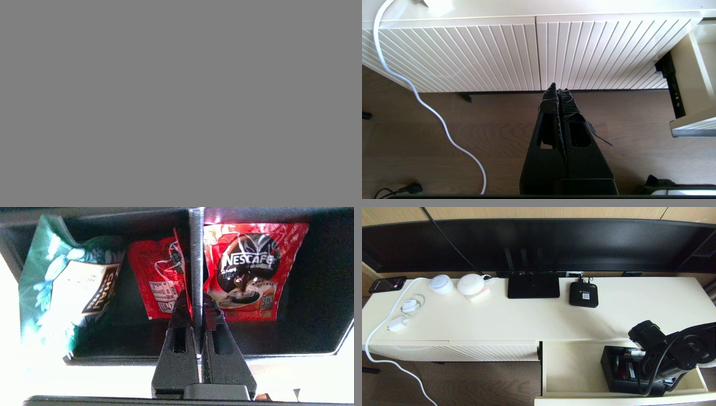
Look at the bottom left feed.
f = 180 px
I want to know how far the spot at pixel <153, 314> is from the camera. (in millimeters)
180 mm

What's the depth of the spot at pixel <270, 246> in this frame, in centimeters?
14.9 cm

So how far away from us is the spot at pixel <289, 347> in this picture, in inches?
5.9 in

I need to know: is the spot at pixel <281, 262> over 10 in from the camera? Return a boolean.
False

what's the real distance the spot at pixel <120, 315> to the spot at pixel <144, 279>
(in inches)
1.9 in

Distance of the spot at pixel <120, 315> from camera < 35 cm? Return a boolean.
True

